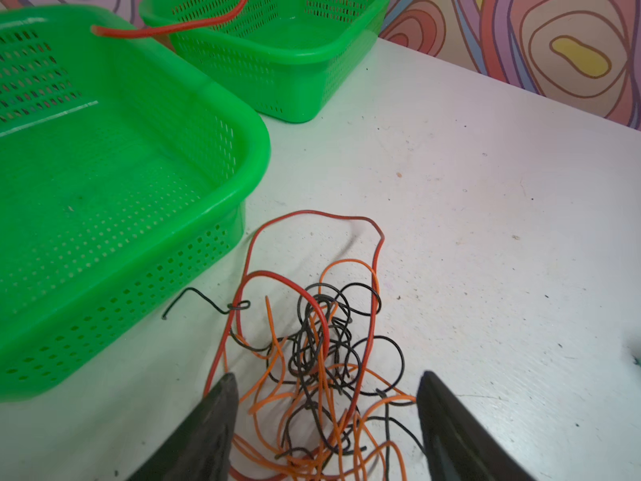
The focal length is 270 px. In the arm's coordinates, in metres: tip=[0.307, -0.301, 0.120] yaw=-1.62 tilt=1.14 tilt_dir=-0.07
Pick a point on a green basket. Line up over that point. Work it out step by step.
Green basket: pixel (105, 157)
Where the gripper would land: (319, 424)
Error right in the image: about -0.248 m
Error up in the image: about 0.236 m
Image right, in the arm's axes = (cos(yaw), sin(yaw)) = (cos(-1.62), sin(-1.62)) = (-0.049, -0.999)
Image up, in the arm's axes = (-sin(yaw), cos(yaw)) = (0.999, -0.049)
Move = error right * image right + error up * image up = -0.248 * (-0.049, -0.999) + 0.236 * (0.999, -0.049) = (0.248, 0.236) m
Target = tip + move = (0.307, -0.301) + (0.248, 0.236) = (0.555, -0.065) m
Distance to move = sqrt(0.248^2 + 0.236^2) = 0.342 m
Lined up already (within 0.02 m)? 0.342 >= 0.02, so no
